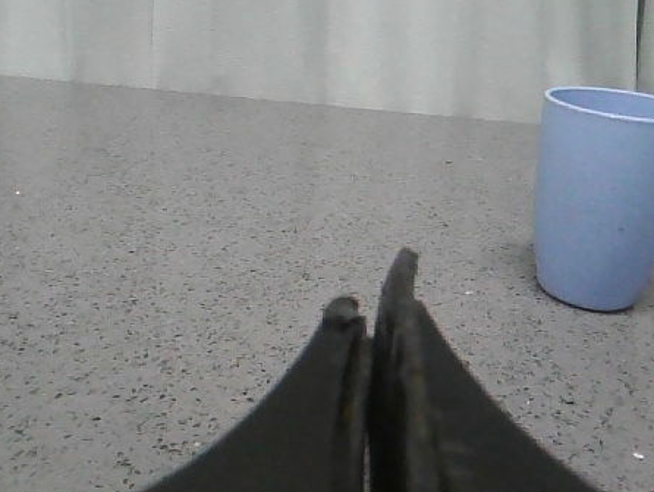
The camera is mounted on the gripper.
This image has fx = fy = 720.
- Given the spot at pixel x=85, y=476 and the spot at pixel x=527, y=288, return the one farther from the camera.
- the spot at pixel x=527, y=288
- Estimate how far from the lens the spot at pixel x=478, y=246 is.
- 443 mm
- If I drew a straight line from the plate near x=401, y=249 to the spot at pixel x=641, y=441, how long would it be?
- plate not found
